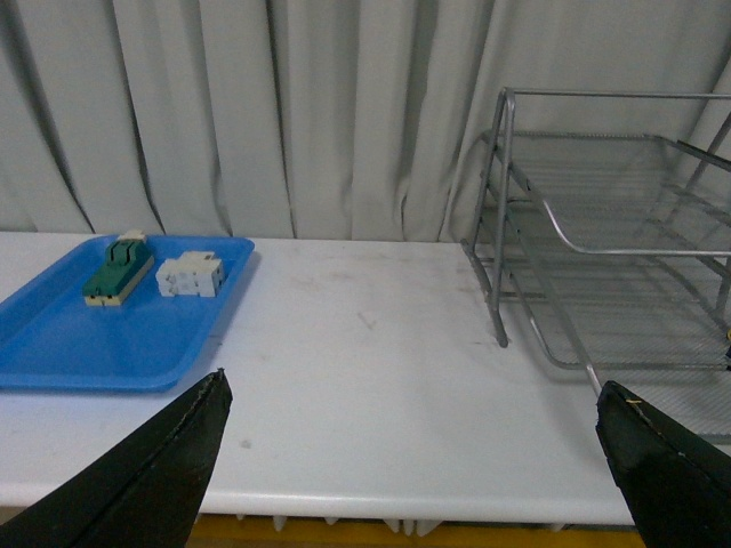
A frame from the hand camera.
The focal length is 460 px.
Question: I need the actual distance from the point at (483, 231) to the point at (505, 373), not the on-screen one.
(1) 1.39 m
(2) 0.15 m
(3) 0.66 m
(4) 0.31 m
Answer: (4) 0.31 m

Question: I need the actual distance from the green-and-cream switch block located at (118, 272) to the white block located at (189, 275), not the on-screen one.
(1) 0.10 m
(2) 0.21 m
Answer: (1) 0.10 m

Question: I need the actual distance from the point at (364, 154) to the rack located at (499, 217), not the on-screen one.
(1) 0.23 m
(2) 0.49 m
(3) 0.05 m
(4) 0.11 m
Answer: (1) 0.23 m

Question: I need the actual distance from the point at (289, 254) to the point at (322, 454), not the on-screen one.
(1) 0.63 m
(2) 0.40 m
Answer: (2) 0.40 m

Question: I need the actual distance from the point at (641, 270) to the point at (428, 417), not the on-screen one.
(1) 0.24 m
(2) 0.47 m
Answer: (2) 0.47 m

Question: Depth of the white block located at (189, 275) from the viewer?
(1) 0.87 m
(2) 0.61 m
(3) 1.77 m
(4) 1.24 m
Answer: (2) 0.61 m

Question: From the camera, how far is the green-and-cream switch block located at (118, 272)?
(1) 0.62 m
(2) 0.28 m
Answer: (1) 0.62 m

Question: Does the point at (641, 270) or the point at (505, 373) sit farther from the camera?
(1) the point at (641, 270)
(2) the point at (505, 373)
Answer: (1) the point at (641, 270)

